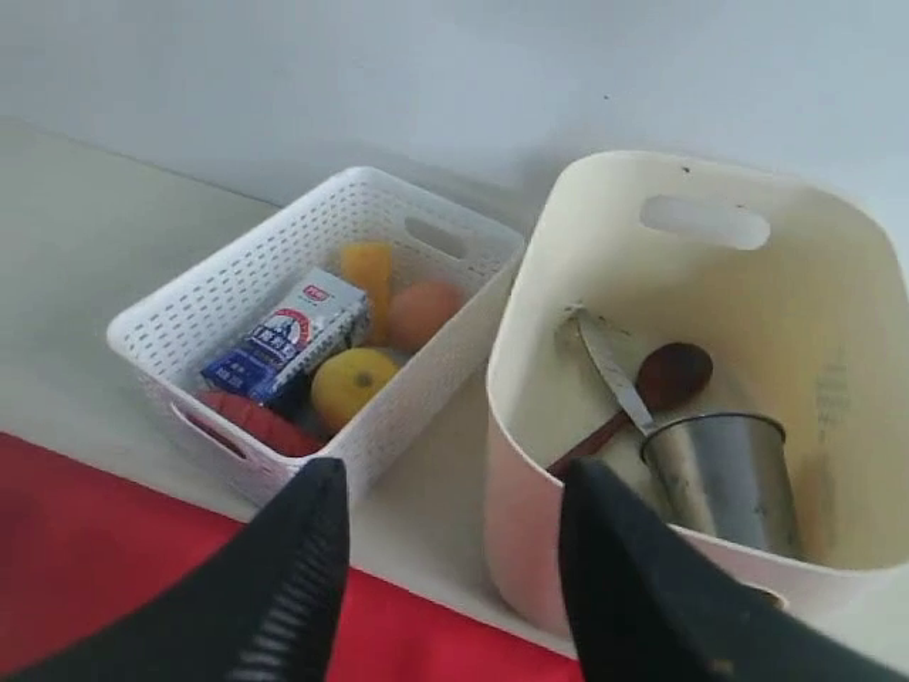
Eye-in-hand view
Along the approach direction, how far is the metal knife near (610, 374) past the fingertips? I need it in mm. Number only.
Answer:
325
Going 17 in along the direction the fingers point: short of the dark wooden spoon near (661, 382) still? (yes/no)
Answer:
No.
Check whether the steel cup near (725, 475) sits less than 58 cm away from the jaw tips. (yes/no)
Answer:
Yes.
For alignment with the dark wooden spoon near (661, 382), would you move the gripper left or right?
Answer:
right
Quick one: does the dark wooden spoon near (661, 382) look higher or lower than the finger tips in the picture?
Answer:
Higher.
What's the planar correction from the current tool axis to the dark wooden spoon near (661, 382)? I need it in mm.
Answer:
right by 137; down by 126
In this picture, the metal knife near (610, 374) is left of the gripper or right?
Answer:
right
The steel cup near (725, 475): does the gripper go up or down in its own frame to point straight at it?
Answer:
down
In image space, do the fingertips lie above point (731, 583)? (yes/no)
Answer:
Yes.
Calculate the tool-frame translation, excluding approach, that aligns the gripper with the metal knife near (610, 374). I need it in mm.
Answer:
right by 109; down by 129
